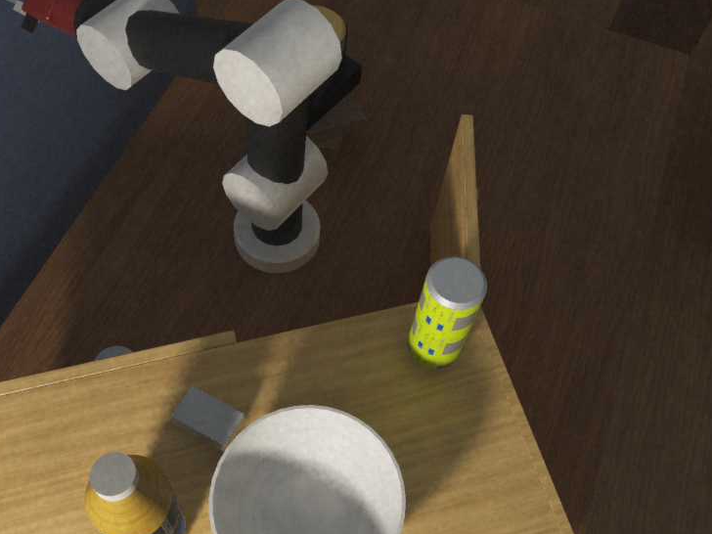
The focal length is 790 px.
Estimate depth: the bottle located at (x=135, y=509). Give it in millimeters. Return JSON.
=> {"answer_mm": 547}
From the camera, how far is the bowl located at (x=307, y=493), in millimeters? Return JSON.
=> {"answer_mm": 699}
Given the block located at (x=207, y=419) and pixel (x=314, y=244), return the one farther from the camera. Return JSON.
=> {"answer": "pixel (x=314, y=244)"}
